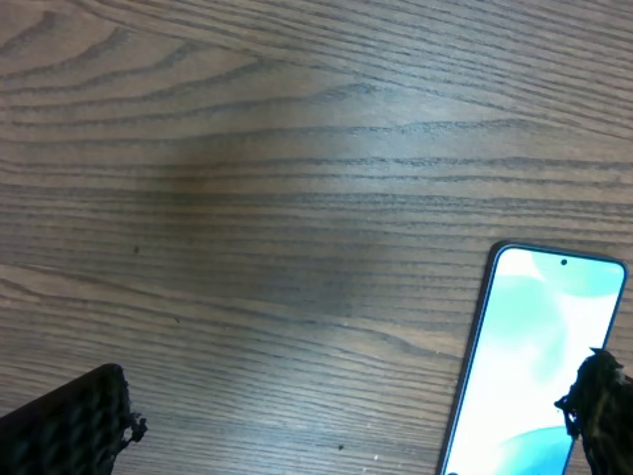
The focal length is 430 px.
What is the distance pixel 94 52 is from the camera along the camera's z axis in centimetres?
20.0

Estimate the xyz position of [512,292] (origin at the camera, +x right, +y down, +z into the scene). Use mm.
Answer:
(104, 29, 221)

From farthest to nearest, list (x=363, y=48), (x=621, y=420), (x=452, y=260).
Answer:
1. (x=452, y=260)
2. (x=363, y=48)
3. (x=621, y=420)

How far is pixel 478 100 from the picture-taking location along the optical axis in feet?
0.680

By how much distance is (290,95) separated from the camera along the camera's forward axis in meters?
0.206

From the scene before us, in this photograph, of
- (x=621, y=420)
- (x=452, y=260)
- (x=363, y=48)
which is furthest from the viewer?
(x=452, y=260)

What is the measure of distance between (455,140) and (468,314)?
0.095 metres

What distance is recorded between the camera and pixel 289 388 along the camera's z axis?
239 mm

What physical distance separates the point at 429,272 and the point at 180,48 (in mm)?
164

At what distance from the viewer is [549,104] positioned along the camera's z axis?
20.8 centimetres

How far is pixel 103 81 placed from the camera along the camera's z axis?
20.3cm

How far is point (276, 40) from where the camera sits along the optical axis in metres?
0.200

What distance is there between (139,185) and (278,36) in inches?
3.84

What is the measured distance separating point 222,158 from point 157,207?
1.59 inches

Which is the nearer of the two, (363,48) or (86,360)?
(363,48)

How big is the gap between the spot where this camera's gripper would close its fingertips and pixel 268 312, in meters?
0.137

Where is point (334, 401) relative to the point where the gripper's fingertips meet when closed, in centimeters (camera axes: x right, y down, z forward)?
(0.6, 5.9, 14.7)

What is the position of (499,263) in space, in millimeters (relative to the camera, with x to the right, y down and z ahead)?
(95, 13, 218)

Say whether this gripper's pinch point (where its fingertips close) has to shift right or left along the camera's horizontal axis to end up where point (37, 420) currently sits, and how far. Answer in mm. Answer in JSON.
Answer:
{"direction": "left", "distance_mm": 48}

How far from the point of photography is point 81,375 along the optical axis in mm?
235

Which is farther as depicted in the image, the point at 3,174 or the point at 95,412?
the point at 3,174

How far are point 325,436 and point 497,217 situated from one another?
15.7cm

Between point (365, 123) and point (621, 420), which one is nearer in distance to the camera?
point (621, 420)

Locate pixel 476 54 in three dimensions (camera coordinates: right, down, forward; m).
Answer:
(0.078, -0.088, 0.202)

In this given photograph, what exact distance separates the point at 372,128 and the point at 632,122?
13.6cm

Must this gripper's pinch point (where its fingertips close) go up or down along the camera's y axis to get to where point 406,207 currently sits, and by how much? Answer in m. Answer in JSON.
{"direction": "up", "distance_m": 0.049}

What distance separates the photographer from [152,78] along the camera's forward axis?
203 millimetres
